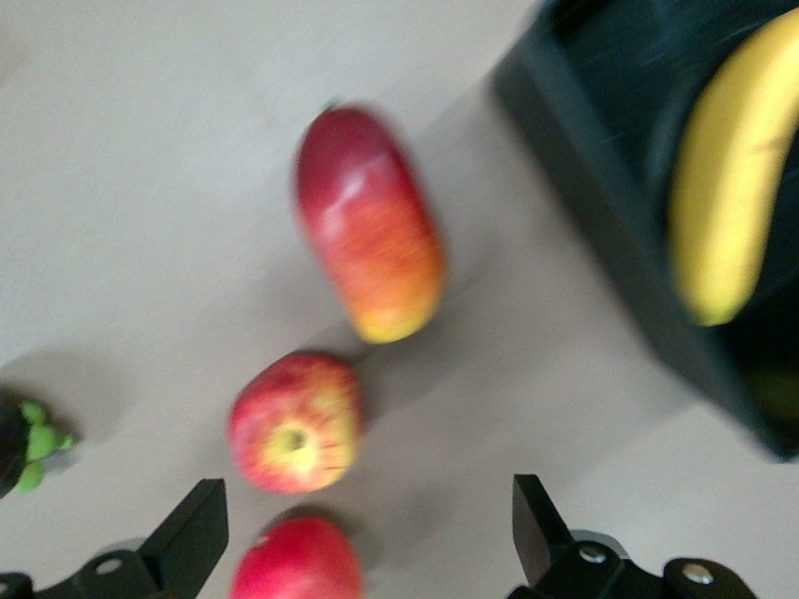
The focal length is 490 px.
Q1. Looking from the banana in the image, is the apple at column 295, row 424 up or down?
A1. down

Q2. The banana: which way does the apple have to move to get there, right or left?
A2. right

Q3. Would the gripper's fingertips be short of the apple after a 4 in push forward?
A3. no

